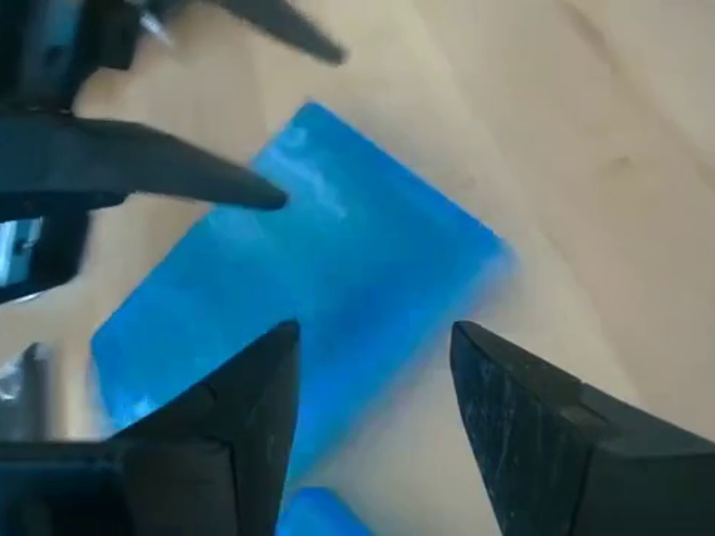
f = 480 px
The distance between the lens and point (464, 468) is 14.9 cm.
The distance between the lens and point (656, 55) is 16.7 cm.
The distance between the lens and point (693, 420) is 12.7 cm.
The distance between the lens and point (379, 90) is 22.8 cm.
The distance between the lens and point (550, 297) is 15.6 cm.
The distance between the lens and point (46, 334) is 29.5 cm.
